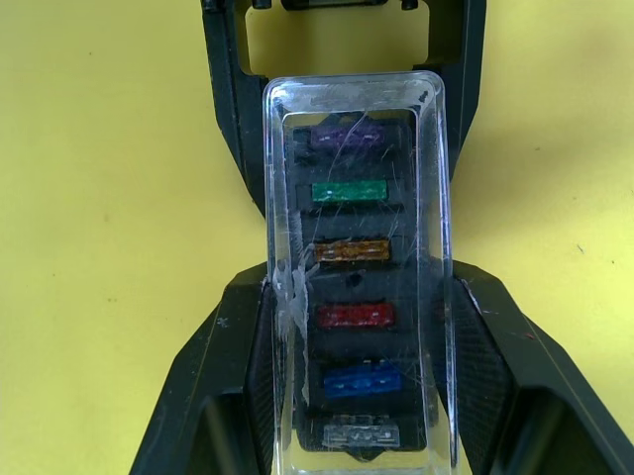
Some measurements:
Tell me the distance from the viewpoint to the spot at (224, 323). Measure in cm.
6.9cm.
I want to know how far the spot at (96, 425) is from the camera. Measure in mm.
126mm.
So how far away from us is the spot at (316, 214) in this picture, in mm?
93mm.
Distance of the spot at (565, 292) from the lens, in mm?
123mm.
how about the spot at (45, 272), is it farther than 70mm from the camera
Yes.
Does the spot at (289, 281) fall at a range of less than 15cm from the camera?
Yes.
